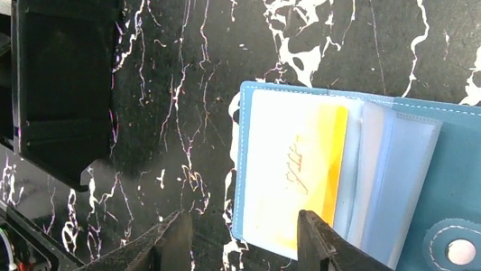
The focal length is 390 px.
**Question:** If the gripper were to line up with the card holder located at (470, 182), would it shift left or right?
**Answer:** Right.

**Question:** please estimate depth for the card holder located at (470, 182)
Answer in cm.
**Answer:** 18.1 cm.

